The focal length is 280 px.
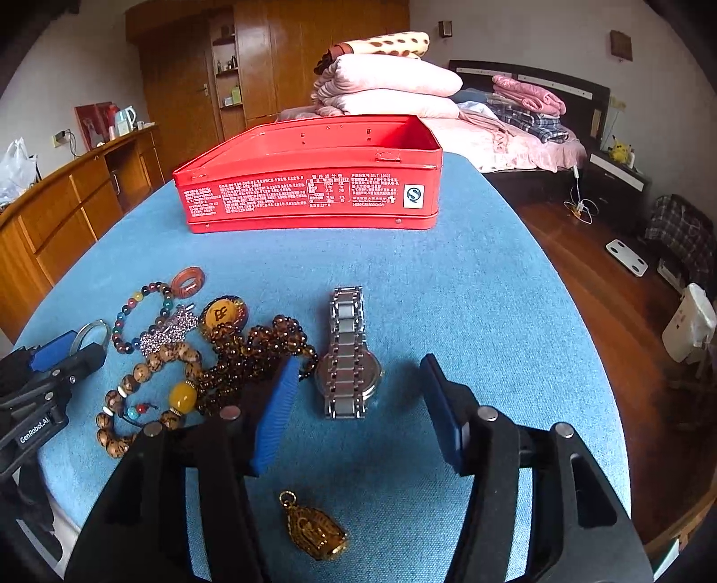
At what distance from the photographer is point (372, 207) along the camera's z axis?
21.3cm

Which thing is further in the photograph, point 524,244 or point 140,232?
point 140,232

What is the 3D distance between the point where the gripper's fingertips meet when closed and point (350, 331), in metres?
0.020

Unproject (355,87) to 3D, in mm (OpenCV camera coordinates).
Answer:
(-16, -866, 915)

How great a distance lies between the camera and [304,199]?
212mm

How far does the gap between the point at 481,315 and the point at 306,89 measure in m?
3.631

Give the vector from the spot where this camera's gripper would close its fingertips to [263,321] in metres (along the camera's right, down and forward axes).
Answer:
(-0.057, -0.021, 0.024)

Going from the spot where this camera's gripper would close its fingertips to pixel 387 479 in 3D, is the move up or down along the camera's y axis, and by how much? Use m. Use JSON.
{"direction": "down", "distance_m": 0.036}

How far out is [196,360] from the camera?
0.123 meters

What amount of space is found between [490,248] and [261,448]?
0.673ft

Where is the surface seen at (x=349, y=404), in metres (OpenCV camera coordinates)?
(-0.004, 0.045, 0.107)

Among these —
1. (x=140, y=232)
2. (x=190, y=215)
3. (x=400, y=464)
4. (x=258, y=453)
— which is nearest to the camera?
(x=258, y=453)

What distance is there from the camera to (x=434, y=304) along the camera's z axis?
6.25 inches

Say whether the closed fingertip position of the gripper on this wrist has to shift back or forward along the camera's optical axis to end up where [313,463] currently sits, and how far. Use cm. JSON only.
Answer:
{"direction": "back", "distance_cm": 3.3}

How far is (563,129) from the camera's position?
3.804ft

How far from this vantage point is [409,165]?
184 millimetres

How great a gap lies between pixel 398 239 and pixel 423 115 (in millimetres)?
1219

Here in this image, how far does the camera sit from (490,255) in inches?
7.64

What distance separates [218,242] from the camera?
0.741 ft

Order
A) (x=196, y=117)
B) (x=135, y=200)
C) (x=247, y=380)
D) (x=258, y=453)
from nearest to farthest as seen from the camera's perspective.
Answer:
(x=258, y=453) < (x=247, y=380) < (x=135, y=200) < (x=196, y=117)

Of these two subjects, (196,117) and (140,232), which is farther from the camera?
(196,117)

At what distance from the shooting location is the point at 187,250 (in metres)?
0.221

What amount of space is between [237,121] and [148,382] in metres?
3.712

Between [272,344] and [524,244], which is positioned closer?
[272,344]

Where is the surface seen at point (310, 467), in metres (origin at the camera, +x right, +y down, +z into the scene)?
(-0.020, 0.070, 0.095)

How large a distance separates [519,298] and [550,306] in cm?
2.4

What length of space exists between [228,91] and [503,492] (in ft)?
12.666
